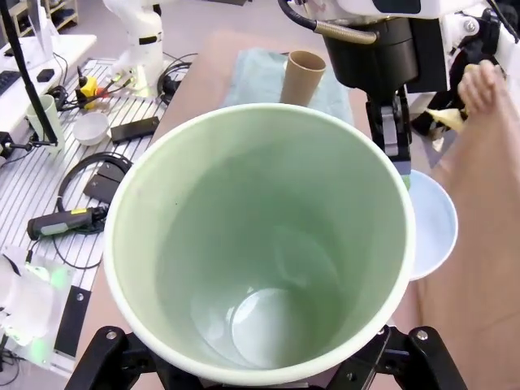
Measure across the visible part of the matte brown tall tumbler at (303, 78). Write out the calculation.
True size ≈ 7.5 cm
Endpoints: (285, 75), (319, 81)
Apparent size = sqrt((319 - 285)^2 + (81 - 75)^2) = 35 px
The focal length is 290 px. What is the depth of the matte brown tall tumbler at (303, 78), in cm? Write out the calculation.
Distance from the camera = focal length * true size / apparent size = 290 * 7.5 / 35 = 62.1 cm
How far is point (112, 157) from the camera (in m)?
0.704
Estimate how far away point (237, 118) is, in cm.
10.9
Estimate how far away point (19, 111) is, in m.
0.679
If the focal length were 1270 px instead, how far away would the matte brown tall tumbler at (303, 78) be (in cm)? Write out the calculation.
Distance from the camera = focal length * true size / apparent size = 1270 * 7.5 / 35 = 272.1 cm
